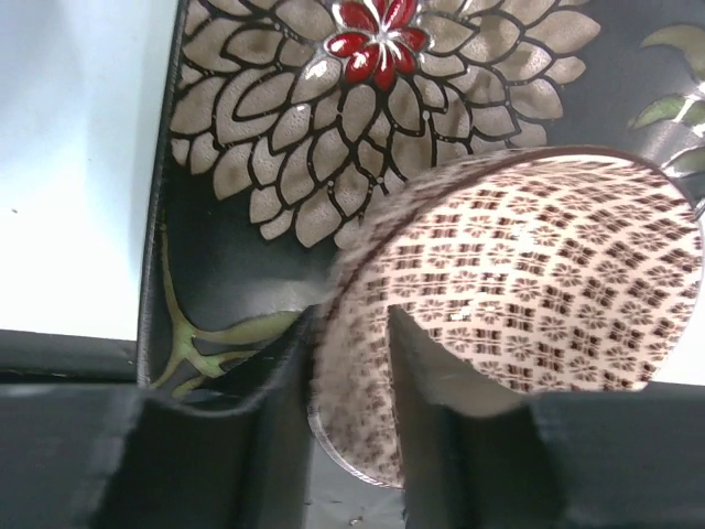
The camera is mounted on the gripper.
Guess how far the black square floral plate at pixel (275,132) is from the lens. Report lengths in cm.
About 12.8 cm.
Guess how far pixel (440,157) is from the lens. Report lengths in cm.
About 14.7 cm.
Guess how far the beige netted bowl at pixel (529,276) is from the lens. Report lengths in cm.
About 16.5 cm.
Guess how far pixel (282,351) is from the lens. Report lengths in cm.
About 10.2 cm.
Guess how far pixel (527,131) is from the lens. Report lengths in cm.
About 14.9 cm.
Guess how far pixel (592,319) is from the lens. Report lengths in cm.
About 16.6 cm.
